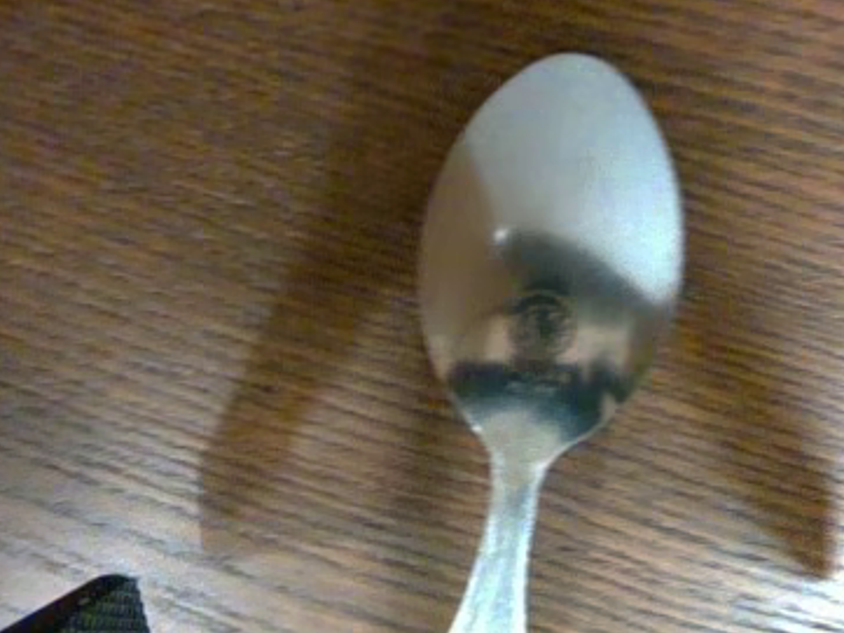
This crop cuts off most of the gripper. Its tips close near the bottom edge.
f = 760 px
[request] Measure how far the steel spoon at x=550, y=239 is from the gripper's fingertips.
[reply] 4.8 cm
